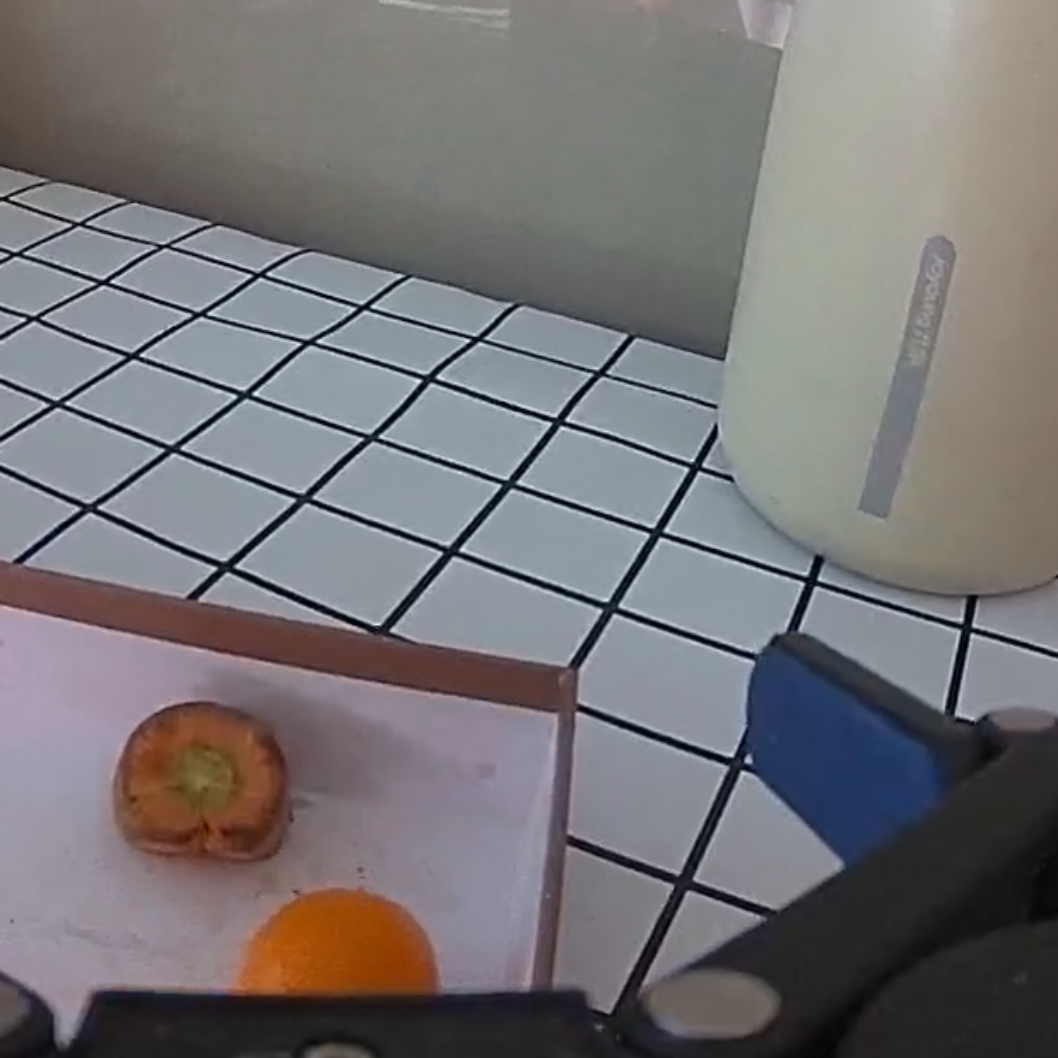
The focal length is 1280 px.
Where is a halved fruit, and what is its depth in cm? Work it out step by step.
Position in the image: (204, 781)
Endpoints: (115, 776), (287, 786)
Apparent size = √((287 − 115)² + (786 − 776)²) = 172 px
True size ≈ 3.4 cm
Distance from the camera = focal length × true size ÷ apparent size = 1280 × 3.4 ÷ 172 = 25.3 cm
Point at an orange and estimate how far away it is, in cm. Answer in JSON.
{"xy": [340, 944], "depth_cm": 19.4}
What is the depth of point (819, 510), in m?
0.335
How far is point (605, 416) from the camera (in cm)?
41.4
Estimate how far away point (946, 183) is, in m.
0.287
